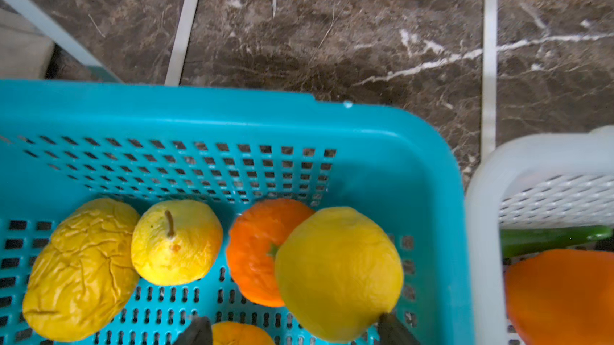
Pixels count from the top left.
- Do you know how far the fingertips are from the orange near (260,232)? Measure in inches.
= 2.3
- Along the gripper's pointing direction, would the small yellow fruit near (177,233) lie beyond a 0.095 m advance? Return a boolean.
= false
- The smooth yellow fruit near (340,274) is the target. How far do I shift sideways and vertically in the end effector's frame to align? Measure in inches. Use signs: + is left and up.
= [-0.7, 0.8]
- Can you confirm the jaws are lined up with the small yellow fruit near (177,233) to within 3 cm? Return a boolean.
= false
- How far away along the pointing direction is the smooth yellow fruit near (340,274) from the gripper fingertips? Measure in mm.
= 5
